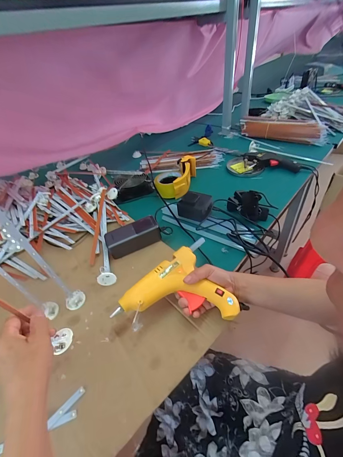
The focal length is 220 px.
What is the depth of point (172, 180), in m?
0.71
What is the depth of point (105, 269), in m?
0.55
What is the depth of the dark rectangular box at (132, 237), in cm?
54.8
